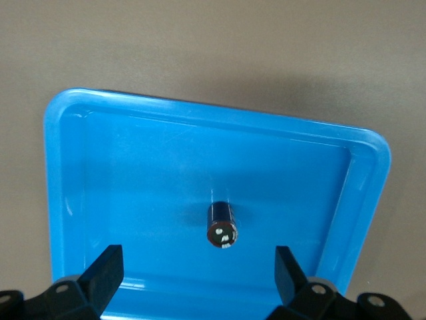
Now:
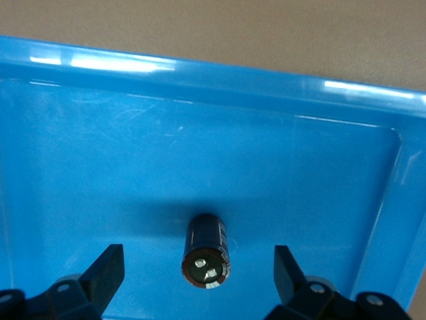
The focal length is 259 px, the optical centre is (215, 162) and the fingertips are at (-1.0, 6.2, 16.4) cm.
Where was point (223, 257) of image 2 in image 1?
[233, 228]
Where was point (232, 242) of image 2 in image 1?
[238, 221]
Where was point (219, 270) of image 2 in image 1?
[231, 236]
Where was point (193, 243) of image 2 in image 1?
[213, 218]
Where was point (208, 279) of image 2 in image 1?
[223, 242]
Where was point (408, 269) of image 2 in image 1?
[349, 254]
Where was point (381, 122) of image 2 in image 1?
[339, 144]
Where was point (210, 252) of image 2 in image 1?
[225, 224]
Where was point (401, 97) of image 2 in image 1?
[354, 132]
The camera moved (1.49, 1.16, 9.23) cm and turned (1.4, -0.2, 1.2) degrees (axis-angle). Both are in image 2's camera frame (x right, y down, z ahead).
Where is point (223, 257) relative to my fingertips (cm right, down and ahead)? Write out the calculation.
Same point in image 1: (233, 228)
Lens distortion: small
Corrected for the turn = (233, 228) rotated by (-1.4, 0.2, -1.2) degrees = (235, 234)
Disparity in y = 234 - 257 = -23 px
Pixels from centre = 234 - 162 = 72 px
Depth = (focal length · move down - pixels from centre · move ahead) / disparity = (259 · 1.16 - 72 · 9.23) / (-23) = (300.44 - 664.56) / (-23) = -364.12 / (-23) = 15.8 cm
Right of the camera = (x - centre x) · depth / focal length = (223 - 215) · 15.8 / 259 = 0.5 cm
Down from the camera = (y - centre y) · depth / focal length = (257 - 162) · 15.8 / 259 = 5.8 cm
Offset = (right, down, depth) - fingertips = (0.5, 5.8, 15.8) - (-1.0, 6.2, 16.4) = (1.5, -0.4, -0.6) cm
Would closing now pinch that exact spot? yes
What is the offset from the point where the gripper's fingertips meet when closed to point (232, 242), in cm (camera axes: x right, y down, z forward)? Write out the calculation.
Same point in image 1: (238, 221)
Lens distortion: small
Corrected for the turn = (238, 221) rotated by (-1.4, 0.2, -1.2) degrees = (240, 227)
Disparity in y = 227 - 242 = -15 px
Pixels from centre = 227 - 162 = 65 px
Depth = (focal length · move down - pixels from centre · move ahead) / disparity = (259 · 1.16 - 65 · 9.23) / (-15) = (300.44 - 599.95) / (-15) = -299.51 / (-15) = 20.0 cm
Right of the camera = (x - centre x) · depth / focal length = (232 - 215) · 20.0 / 259 = 1.3 cm
Down from the camera = (y - centre y) · depth / focal length = (242 - 162) · 20.0 / 259 = 6.2 cm
Offset = (right, down, depth) - fingertips = (1.3, 6.2, 20.0) - (-1.0, 6.2, 16.4) = (2.3, 0.0, 3.6) cm
Would closing now pinch that exact spot? no
